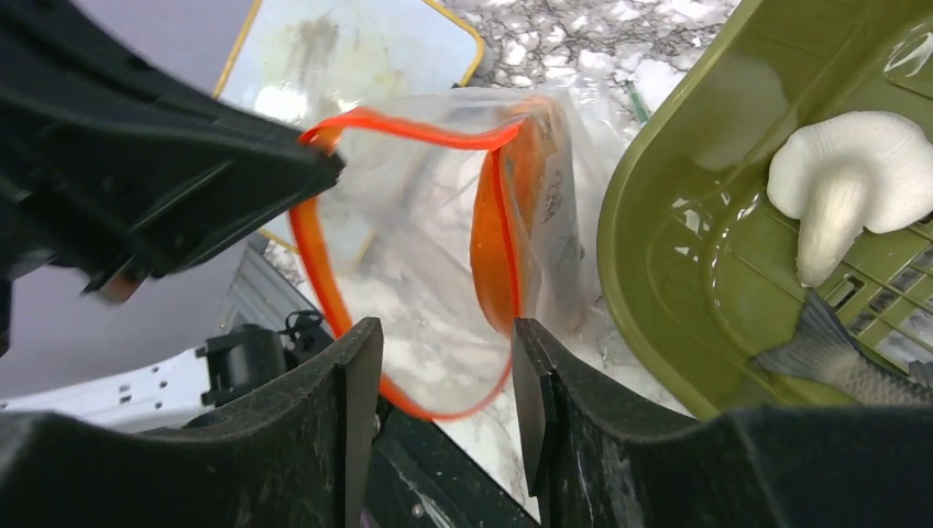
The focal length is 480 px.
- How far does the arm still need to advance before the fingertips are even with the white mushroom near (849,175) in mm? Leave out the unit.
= 112
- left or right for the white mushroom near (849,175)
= right
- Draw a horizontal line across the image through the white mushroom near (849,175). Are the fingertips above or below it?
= below
